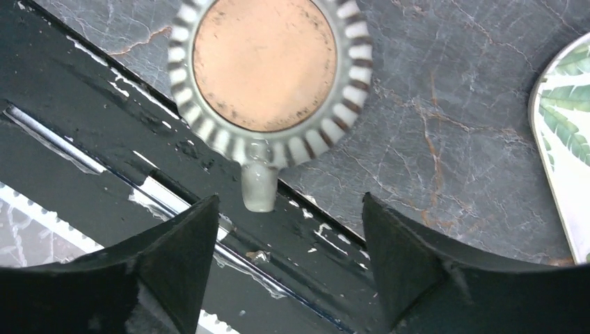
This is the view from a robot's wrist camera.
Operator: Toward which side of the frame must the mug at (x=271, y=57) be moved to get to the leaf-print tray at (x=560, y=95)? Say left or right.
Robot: right
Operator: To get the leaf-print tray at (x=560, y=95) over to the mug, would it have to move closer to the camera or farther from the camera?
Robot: closer
